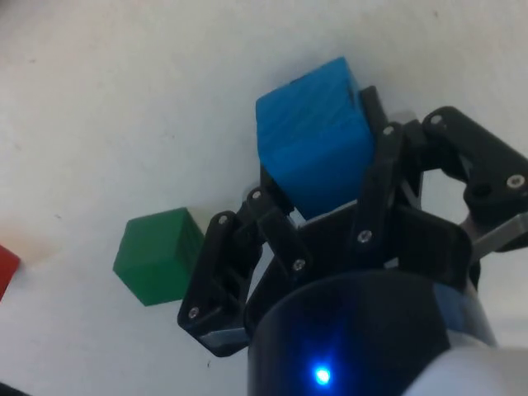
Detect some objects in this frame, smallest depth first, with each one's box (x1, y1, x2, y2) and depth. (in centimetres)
- green cube: [113, 208, 204, 306], 35.2 cm
- red cube: [0, 245, 21, 299], 41.7 cm

